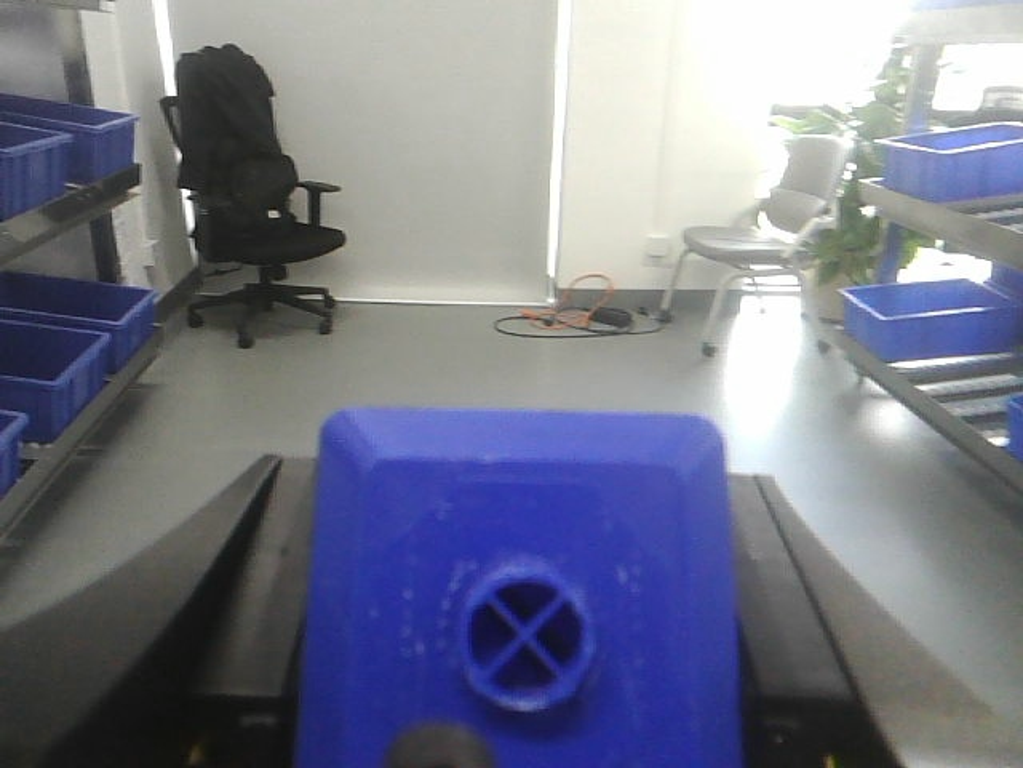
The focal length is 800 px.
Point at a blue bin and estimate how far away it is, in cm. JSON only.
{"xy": [523, 592], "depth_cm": 7.5}
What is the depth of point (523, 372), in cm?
274.6
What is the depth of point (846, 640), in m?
0.078
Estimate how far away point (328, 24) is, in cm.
299.6
